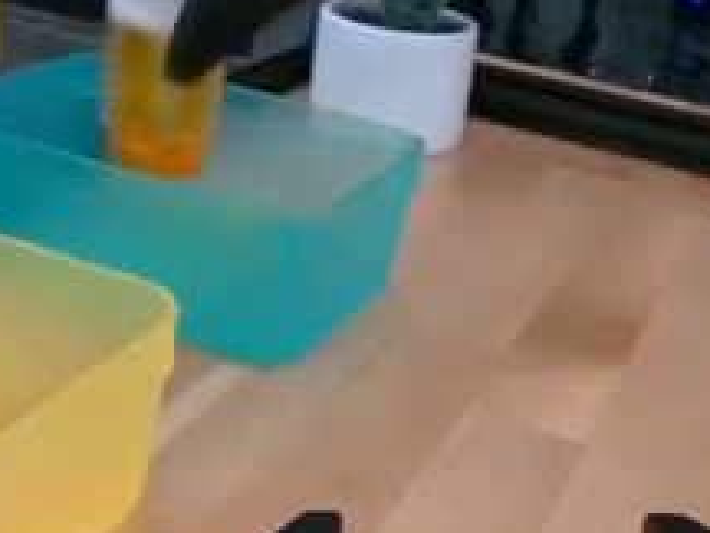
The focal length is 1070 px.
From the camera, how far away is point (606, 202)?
62.4cm

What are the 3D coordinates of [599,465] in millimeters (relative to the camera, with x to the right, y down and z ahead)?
(89, 72, 376)

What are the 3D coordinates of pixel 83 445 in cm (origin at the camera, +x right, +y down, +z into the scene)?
(-7.1, 4.7, 27.9)

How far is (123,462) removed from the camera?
306mm

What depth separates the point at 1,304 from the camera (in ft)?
1.115

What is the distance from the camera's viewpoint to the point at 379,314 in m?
0.465

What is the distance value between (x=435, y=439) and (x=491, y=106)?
16.28 inches

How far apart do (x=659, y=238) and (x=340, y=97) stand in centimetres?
21.0

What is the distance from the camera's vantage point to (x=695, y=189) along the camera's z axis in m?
0.665

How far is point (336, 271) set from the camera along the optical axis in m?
0.420

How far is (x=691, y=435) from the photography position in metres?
0.402

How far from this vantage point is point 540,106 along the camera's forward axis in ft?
2.411

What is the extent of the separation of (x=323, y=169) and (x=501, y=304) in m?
0.100

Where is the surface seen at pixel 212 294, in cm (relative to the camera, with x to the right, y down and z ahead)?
(-5.3, 1.1, 40.3)

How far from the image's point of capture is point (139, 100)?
417 millimetres

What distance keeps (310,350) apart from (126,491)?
129 mm
